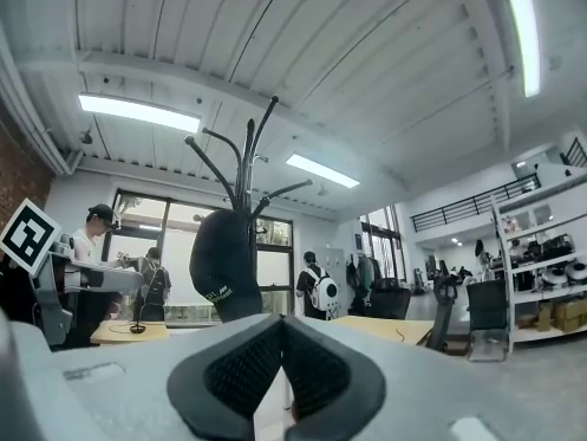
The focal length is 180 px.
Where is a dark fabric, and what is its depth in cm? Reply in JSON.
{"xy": [223, 278], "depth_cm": 34.4}
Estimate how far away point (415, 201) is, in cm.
497.6
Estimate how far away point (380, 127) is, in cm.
182.3
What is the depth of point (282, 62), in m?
1.179
